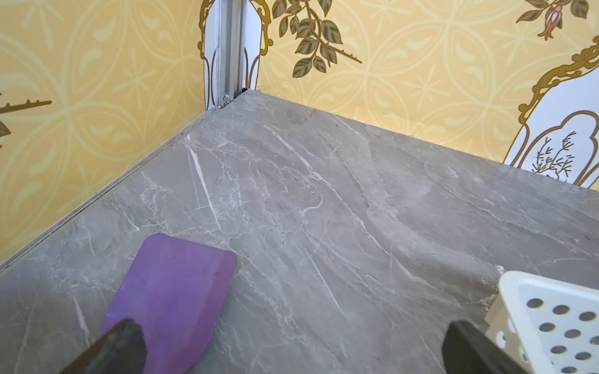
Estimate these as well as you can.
> Camera distance of the spot at x=156, y=187?
323 mm
> depth from camera for the spot at x=368, y=78
503 mm
> I want to know how far the spot at x=438, y=42 is from the camera.
450 mm
> Is the spot at x=573, y=112 at less than 300 mm from the camera?
no
